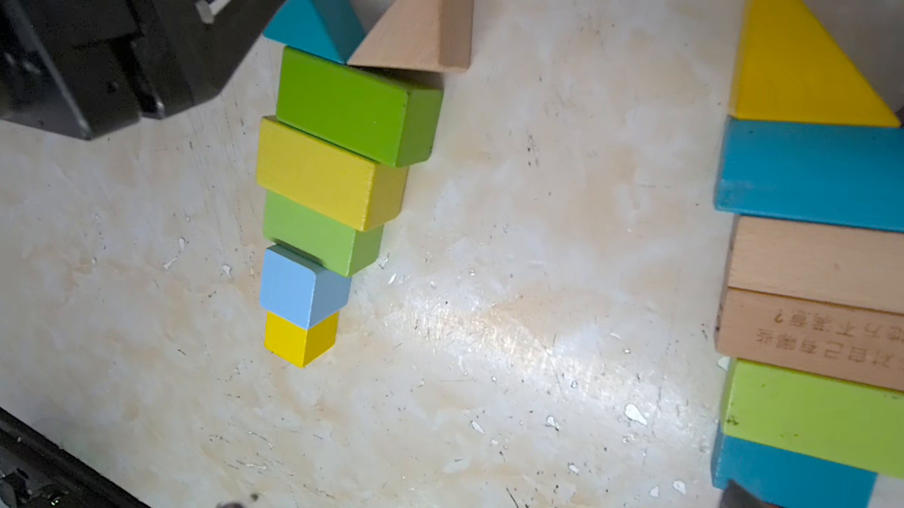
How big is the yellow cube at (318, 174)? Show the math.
Actual size ≈ 6.5 cm
Edges: (259, 153), (400, 205)
Size in pixels = sqrt((400 - 259)^2 + (205 - 153)^2) = 150 px
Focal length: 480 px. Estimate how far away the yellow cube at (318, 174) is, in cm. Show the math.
Distance = focal length * actual size / size in pixels = 480 * 6.5 / 150 = 20.8 cm
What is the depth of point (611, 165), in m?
0.192
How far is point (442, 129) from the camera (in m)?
0.213
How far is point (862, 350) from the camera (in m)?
0.163
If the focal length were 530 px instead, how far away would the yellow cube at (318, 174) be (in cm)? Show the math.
Distance = focal length * actual size / size in pixels = 530 * 6.5 / 150 = 23.0 cm
